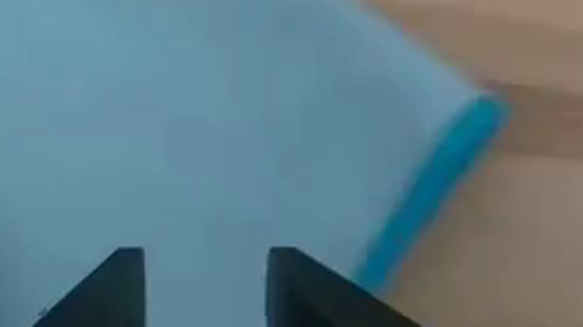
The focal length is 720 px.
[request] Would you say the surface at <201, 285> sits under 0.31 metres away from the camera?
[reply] Yes.
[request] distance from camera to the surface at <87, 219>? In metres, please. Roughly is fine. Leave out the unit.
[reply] 0.18
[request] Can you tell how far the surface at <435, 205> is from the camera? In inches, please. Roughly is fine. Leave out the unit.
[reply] 7
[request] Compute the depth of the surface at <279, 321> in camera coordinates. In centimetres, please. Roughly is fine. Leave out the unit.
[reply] 10
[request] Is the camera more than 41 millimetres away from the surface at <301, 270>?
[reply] Yes.
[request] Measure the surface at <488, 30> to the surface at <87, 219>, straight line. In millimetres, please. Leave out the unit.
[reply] 104
